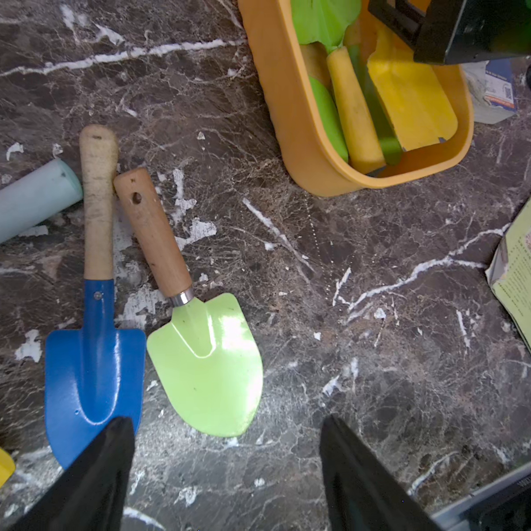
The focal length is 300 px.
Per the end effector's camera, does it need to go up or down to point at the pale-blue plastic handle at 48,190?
Move the hand up.
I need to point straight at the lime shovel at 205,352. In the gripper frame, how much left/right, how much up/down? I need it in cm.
The alignment correction needed for the lime shovel at 205,352 in gripper coordinates is 1.5 centimeters to the left and 6.6 centimeters down.
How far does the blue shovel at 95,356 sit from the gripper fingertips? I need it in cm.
12.9 centimeters, roughly.
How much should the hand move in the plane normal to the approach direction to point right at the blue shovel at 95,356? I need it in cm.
You'd move 8.4 centimeters to the left and 4.9 centimeters down.
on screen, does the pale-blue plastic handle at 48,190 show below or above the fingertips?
The pale-blue plastic handle at 48,190 appears above the fingertips in the picture.
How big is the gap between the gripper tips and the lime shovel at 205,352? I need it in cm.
About 12.6 centimeters from the lime shovel at 205,352.
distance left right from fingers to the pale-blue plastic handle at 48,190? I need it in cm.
Looks like 10.2 centimeters to the left.
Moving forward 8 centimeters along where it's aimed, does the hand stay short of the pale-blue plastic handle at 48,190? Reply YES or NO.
YES
